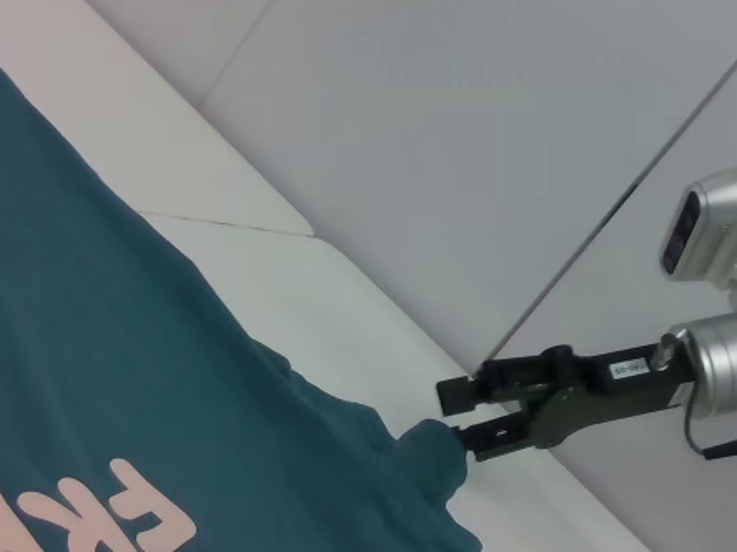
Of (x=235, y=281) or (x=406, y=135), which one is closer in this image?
(x=235, y=281)

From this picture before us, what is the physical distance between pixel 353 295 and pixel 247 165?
190 millimetres

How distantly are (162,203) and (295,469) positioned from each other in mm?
274

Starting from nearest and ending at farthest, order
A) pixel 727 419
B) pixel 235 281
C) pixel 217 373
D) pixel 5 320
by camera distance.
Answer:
1. pixel 5 320
2. pixel 217 373
3. pixel 235 281
4. pixel 727 419

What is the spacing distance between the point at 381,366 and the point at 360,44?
0.321 m

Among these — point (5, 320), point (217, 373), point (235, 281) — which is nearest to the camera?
point (5, 320)

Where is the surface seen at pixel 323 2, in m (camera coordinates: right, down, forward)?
(-0.040, -0.248, 0.924)

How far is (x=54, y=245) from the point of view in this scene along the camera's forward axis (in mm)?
550

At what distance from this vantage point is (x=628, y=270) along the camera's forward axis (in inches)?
32.46

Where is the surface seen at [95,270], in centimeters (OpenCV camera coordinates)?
(-14.7, -0.3, 55.7)

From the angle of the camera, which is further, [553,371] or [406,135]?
[406,135]

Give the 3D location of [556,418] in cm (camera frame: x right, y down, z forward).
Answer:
(11.4, 8.6, 61.0)

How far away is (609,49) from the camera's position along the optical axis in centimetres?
81.8

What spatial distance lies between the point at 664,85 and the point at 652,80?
0.033 feet

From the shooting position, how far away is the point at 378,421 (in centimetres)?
63.3

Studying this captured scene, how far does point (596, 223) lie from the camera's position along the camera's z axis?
32.80 inches

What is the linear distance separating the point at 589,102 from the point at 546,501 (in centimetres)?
32.5

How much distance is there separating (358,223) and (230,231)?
0.603 feet

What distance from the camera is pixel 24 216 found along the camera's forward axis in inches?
21.73

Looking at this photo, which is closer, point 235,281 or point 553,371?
point 553,371

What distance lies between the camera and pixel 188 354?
54.8 centimetres

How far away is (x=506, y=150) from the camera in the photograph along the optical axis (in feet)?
2.824

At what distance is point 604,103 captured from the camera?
32.41 inches
